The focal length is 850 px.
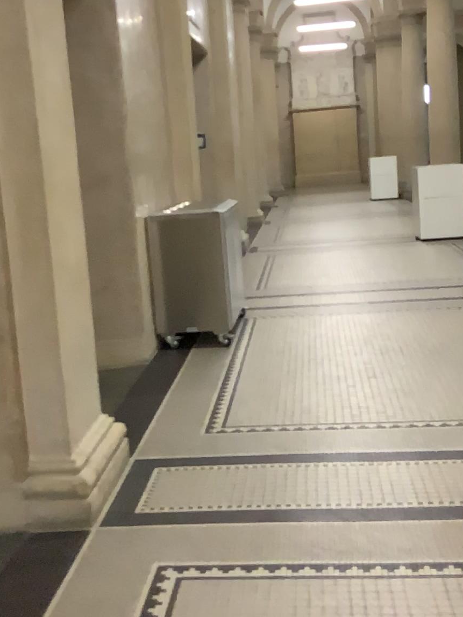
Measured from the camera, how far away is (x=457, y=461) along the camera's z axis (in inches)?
150

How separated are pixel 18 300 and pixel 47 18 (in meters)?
1.13

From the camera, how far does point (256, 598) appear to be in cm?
281

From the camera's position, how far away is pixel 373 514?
3.35 m

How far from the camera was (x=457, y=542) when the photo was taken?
3086 millimetres

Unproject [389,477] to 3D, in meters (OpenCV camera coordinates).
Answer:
(0.67, 0.72, 3.69)

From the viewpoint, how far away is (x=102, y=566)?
3.09m

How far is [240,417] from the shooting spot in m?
4.61

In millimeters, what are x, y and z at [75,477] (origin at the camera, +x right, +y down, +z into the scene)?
(-647, 698, 3541)

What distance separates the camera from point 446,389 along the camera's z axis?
4816 mm

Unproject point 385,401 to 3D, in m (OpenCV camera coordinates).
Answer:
(0.84, 0.50, 4.69)

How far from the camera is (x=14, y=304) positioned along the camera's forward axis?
3339 mm

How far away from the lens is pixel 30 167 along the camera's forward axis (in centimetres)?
328
